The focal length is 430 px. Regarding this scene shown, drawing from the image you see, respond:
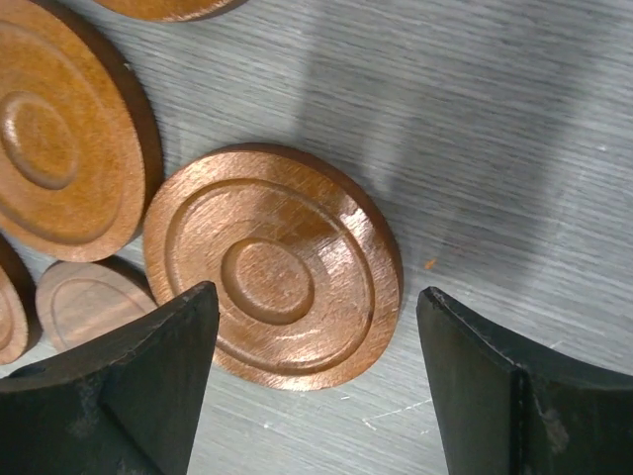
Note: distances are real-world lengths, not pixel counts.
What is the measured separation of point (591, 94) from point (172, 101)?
0.14 meters

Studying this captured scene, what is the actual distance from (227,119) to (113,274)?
9.6 centimetres

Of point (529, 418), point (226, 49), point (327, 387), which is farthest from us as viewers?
point (327, 387)

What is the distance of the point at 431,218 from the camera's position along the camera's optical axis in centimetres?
14.8

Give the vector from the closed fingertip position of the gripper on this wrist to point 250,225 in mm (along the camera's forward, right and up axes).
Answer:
(14, -25, 25)

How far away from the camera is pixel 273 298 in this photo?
0.578 ft

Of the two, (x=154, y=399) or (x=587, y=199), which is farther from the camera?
(x=587, y=199)

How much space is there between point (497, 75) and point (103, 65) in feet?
0.43

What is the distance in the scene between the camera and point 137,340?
0.305ft

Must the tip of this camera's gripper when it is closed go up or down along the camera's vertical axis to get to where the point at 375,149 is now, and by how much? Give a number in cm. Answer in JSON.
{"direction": "up", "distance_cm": 4.9}

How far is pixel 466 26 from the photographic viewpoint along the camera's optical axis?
0.397 feet

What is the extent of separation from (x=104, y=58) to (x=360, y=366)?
14.9 cm

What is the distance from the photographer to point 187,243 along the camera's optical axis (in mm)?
175

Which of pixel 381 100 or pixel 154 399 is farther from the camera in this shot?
pixel 381 100

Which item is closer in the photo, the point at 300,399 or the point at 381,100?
the point at 381,100

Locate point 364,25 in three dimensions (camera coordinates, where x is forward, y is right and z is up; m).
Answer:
(0.129, 0.015, 0.064)

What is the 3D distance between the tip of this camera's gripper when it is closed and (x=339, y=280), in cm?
1.5

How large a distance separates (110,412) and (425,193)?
0.11 metres

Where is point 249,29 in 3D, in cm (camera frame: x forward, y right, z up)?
(14.0, -2.2, 6.8)

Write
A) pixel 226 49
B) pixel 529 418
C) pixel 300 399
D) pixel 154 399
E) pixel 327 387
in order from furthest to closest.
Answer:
pixel 300 399
pixel 327 387
pixel 226 49
pixel 154 399
pixel 529 418

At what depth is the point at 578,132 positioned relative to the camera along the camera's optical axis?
0.406 feet

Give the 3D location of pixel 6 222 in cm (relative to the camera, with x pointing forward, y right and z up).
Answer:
(19.9, -14.4, 0.7)

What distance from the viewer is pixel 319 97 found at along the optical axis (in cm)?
14.2

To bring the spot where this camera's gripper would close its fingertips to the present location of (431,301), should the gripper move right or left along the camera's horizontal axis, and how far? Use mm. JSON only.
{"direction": "right", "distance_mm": 35}

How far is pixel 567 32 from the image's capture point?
0.375 feet

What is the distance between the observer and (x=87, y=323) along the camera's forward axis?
8.72 inches

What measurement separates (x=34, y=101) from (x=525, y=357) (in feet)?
0.63
